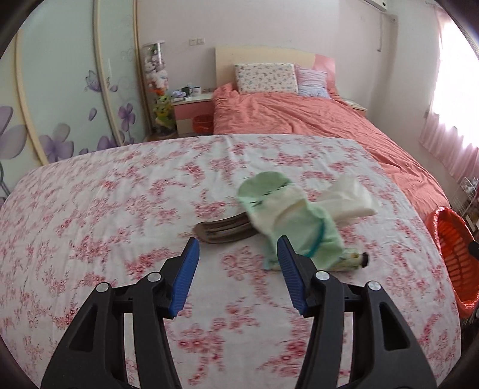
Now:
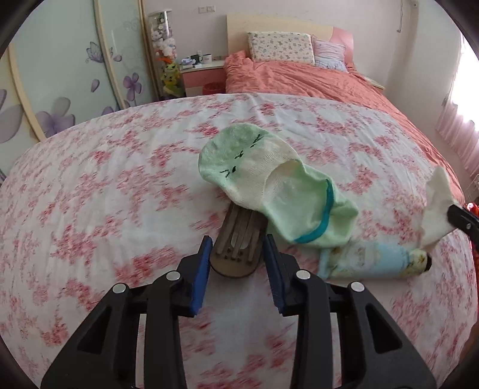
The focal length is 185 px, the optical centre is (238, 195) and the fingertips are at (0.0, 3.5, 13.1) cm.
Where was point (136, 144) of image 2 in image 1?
[138, 178]
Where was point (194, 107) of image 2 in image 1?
[182, 148]
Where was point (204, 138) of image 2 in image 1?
[189, 175]
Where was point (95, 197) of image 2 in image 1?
[108, 216]
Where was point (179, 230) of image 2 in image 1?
[171, 238]
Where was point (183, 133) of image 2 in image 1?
[174, 171]
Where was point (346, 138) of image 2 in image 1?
[301, 168]
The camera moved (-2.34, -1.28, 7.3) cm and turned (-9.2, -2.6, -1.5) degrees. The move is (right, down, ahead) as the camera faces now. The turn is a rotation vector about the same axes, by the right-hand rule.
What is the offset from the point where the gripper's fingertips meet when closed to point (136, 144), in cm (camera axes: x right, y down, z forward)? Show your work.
In image 1: (138, 178)
Lens distortion: significant, but it mostly cancels in the depth
Without the rotation = (138, 178) rotated by (9.2, 2.6, 1.5) degrees = (147, 146)
Disparity in x = 147 - 136 = 11 px
Pixels from centre = 147 - 238 = -91 px
Depth = (focal length * move right - pixels from centre * move ahead) / disparity = (185 * (-2.34) - (-91) * 7.3) / 11 = (-432.9 - (-664.3)) / 11 = 231.4 / 11 = 21.0 cm
Right of the camera ≈ -13.4 cm
Down from the camera ≈ -6.6 cm
Offset = (right, down, depth) - fingertips = (-13.4, -6.6, 21.0) - (0.0, 3.5, 13.1) = (-13.4, -10.1, 7.9) cm
Between the fingers? no
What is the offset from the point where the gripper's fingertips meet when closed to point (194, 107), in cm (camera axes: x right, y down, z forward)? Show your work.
In image 1: (182, 148)
Lens distortion: too large to triangulate
Depth ≈ 26.4 cm
Right of the camera ≈ -7.0 cm
Down from the camera ≈ -13.8 cm
Offset = (right, down, depth) - fingertips = (-7.0, -13.8, 26.4) - (0.0, 3.5, 13.1) = (-7.0, -17.3, 13.3) cm
Between the fingers? no
